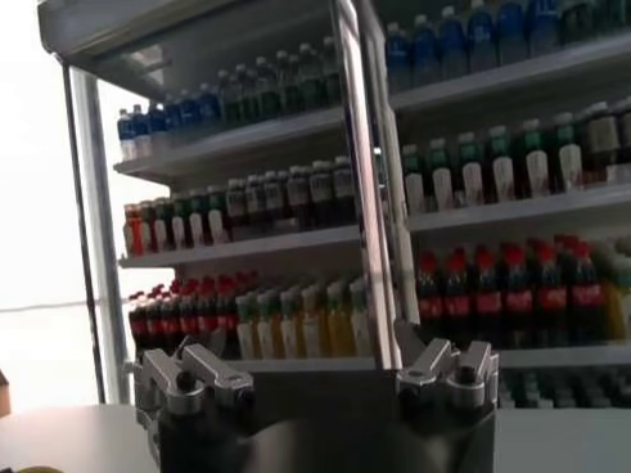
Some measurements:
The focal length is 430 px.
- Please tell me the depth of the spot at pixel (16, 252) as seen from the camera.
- ~102.0 in
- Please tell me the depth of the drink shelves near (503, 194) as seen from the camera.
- ~42.6 in
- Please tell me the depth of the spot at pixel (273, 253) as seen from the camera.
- ~63.5 in
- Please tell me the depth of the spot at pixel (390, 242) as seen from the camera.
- ~43.9 in
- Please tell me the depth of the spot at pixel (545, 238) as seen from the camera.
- ~51.7 in
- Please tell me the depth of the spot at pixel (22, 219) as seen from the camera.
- ~101.1 in
